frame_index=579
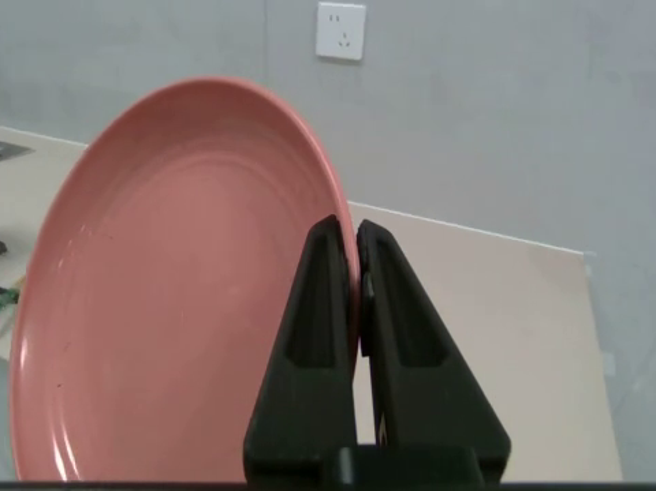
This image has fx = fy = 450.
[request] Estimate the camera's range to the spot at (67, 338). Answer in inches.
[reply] 7.1 inches
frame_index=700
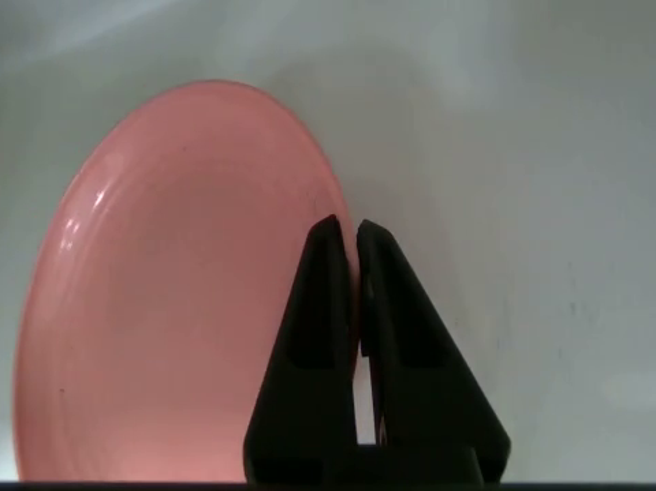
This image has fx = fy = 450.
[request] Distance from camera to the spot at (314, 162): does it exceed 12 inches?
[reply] no
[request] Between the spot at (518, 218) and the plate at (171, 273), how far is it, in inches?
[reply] 5.0 inches
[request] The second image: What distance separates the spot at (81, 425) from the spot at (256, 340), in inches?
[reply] 3.2 inches
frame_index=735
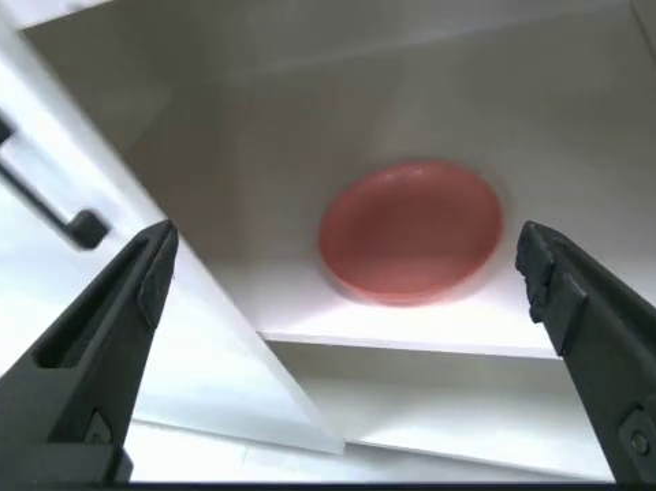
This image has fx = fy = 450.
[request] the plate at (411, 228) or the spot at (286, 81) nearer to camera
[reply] the plate at (411, 228)
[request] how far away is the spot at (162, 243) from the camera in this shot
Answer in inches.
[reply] 4.4 inches
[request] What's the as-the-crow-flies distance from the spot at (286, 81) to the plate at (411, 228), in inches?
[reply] 14.9 inches
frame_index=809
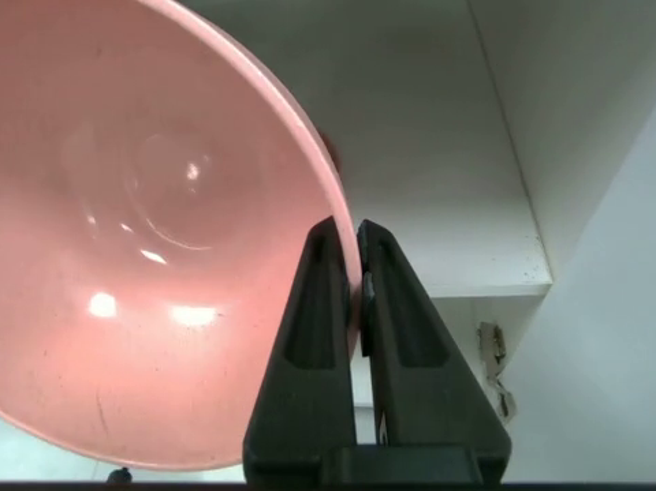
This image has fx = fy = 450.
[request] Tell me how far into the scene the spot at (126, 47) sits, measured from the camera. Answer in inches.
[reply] 4.8 inches
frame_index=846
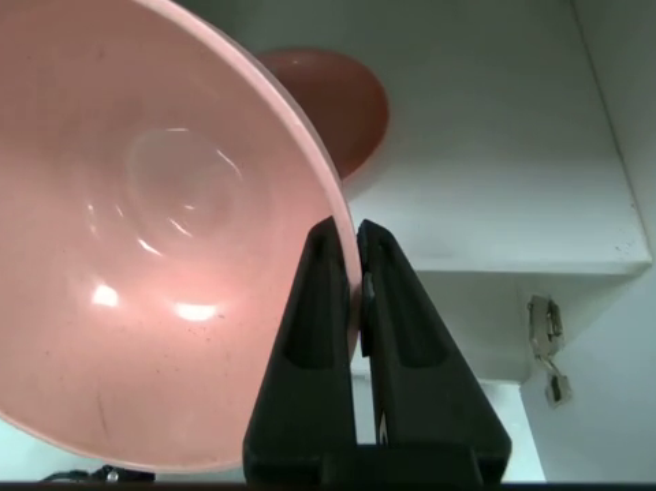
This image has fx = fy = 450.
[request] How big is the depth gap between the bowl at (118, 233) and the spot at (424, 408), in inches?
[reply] 3.8 inches
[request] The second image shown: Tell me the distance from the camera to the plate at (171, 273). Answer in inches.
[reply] 6.7 inches
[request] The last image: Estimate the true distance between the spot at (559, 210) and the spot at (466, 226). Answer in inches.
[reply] 2.4 inches
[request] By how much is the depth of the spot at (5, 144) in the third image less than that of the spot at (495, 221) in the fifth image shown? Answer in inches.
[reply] 2.2 inches
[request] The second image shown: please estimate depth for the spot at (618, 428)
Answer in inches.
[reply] 4.2 inches
